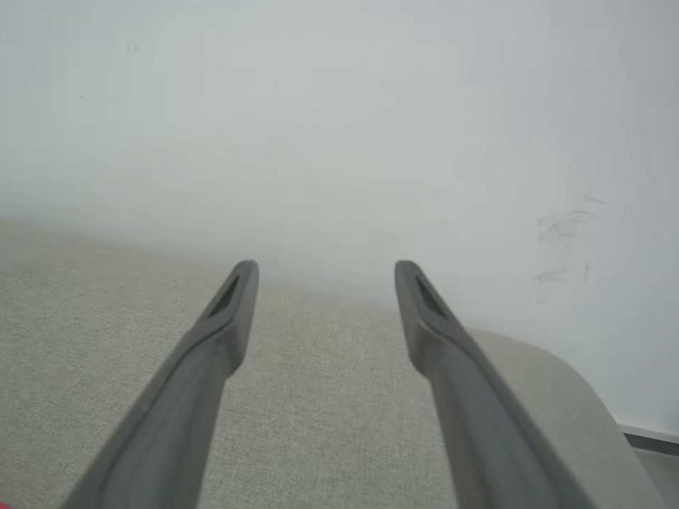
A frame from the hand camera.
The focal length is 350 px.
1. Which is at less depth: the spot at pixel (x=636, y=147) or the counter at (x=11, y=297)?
The counter at (x=11, y=297).
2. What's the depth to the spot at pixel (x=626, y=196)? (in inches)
21.6 in.
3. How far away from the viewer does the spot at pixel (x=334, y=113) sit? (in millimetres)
537 mm.
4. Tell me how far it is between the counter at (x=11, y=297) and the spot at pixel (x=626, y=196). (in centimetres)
83.2 cm.
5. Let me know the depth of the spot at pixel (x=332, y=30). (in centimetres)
48.8 cm.
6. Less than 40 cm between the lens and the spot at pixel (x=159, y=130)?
No.
